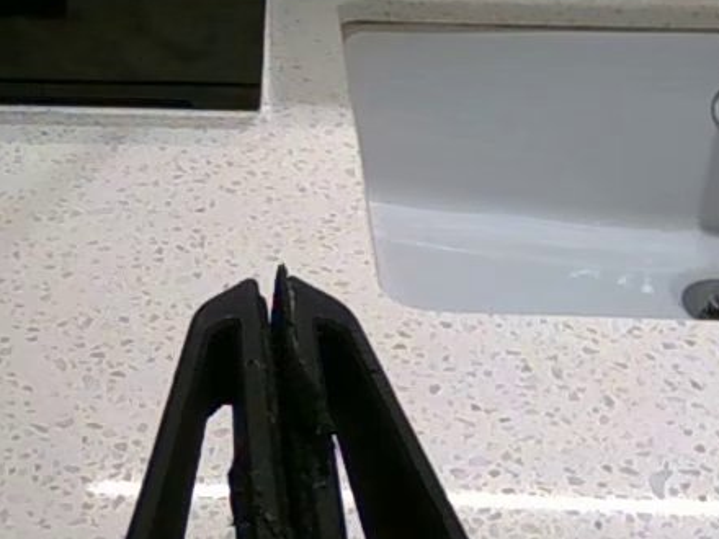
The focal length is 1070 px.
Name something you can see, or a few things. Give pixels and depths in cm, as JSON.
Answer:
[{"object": "box", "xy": [28, 13], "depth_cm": 46.2}]

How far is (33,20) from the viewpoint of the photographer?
0.463 m

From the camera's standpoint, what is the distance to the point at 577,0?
2.143 feet

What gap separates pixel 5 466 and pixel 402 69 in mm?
412

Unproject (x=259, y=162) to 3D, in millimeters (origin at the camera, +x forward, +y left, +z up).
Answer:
(463, 45, 46)

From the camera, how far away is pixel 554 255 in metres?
0.688

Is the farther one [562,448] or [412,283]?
[412,283]

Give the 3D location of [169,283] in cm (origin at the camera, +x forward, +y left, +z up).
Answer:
(38.0, 7.0, -0.5)

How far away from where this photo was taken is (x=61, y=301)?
14.36 inches

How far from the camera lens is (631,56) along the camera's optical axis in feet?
2.167

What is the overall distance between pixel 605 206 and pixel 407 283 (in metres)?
0.147

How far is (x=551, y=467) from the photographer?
31.8cm

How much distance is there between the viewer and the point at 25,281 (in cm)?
37.2

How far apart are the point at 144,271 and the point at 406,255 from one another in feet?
0.988

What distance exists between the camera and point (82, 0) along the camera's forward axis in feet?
1.515

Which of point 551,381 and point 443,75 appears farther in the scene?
point 443,75

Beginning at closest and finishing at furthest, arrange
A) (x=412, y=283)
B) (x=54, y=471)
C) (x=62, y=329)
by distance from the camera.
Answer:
(x=54, y=471)
(x=62, y=329)
(x=412, y=283)

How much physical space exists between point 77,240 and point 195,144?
0.298 ft
